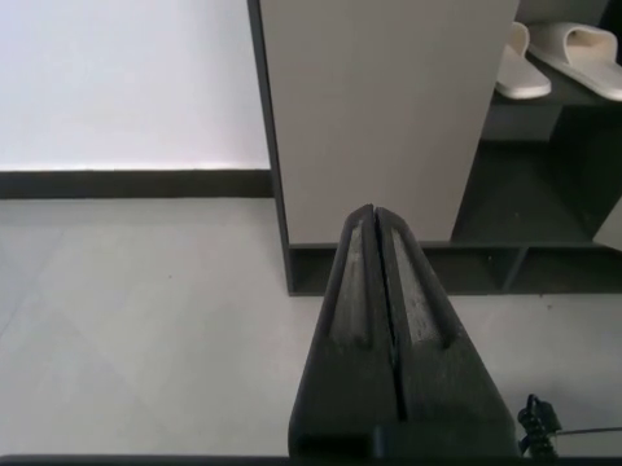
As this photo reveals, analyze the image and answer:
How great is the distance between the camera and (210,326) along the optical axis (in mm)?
785

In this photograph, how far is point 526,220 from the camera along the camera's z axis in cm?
72.7

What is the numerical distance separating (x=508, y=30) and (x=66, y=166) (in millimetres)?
918

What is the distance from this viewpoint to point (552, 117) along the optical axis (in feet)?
2.75

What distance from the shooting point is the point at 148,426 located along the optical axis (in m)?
0.67

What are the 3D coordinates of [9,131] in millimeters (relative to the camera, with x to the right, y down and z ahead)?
(-611, -207, 891)

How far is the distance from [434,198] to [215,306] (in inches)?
18.00

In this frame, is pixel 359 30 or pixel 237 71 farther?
pixel 237 71

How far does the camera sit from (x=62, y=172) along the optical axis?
0.96 meters

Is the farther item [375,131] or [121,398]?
[121,398]

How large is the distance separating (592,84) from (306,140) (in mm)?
429

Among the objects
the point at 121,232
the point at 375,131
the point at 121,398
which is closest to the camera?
the point at 375,131

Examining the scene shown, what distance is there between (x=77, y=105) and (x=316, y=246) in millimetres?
564

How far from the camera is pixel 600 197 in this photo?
0.68m

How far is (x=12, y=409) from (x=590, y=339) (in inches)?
39.97

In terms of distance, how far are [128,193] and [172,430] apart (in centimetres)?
56.8

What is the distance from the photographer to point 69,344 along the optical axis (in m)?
0.77

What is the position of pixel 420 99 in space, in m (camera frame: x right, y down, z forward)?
(0.132, -0.162, 0.500)

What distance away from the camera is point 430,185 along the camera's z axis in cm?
60.3

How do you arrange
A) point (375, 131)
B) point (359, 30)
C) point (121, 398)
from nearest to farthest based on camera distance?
1. point (359, 30)
2. point (375, 131)
3. point (121, 398)

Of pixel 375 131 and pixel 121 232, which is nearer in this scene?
pixel 375 131

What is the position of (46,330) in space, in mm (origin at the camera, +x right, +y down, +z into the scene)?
(-482, 179, 789)

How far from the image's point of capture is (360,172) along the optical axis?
58.3 centimetres
